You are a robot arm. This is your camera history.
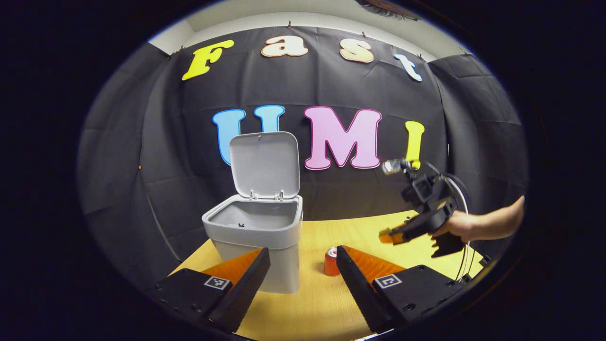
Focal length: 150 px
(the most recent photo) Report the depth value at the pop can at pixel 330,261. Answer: roughly 36.9 cm
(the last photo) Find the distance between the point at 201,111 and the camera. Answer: roughly 52.7 cm
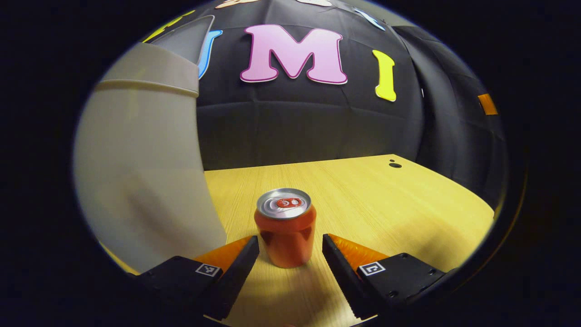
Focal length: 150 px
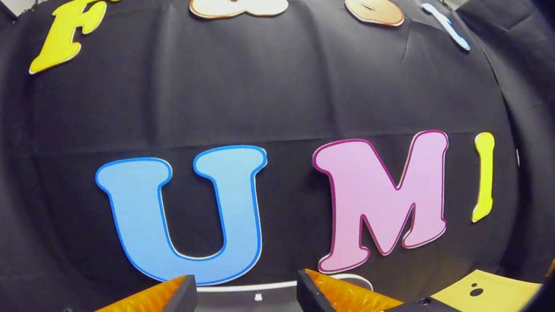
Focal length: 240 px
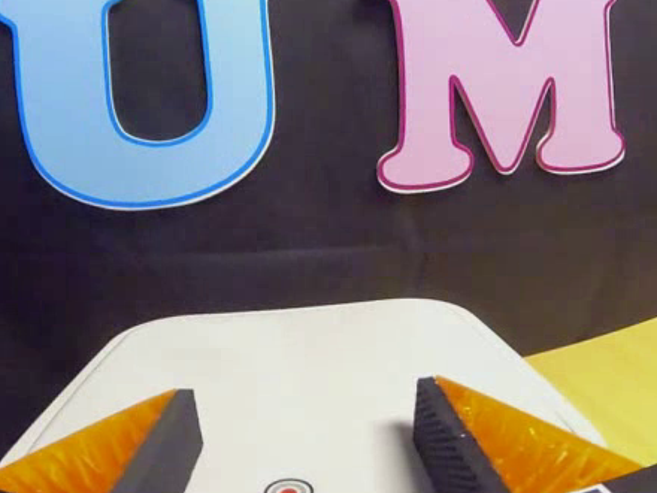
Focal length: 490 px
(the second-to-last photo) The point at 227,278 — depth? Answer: roughly 38.2 cm
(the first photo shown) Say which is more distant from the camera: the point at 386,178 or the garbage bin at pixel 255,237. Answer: the point at 386,178
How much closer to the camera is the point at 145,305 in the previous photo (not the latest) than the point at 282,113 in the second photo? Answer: 35.8 cm
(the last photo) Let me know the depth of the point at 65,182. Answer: roughly 45.6 cm
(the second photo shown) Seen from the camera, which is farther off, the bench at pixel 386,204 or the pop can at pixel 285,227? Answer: the bench
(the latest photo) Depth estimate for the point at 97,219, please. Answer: roughly 48.7 cm
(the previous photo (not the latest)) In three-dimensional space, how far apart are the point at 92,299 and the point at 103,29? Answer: roughly 76.2 cm
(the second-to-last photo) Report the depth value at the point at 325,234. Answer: roughly 42.4 cm
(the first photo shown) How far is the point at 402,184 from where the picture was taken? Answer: roughly 73.3 cm
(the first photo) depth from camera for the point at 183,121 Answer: roughly 52.4 cm
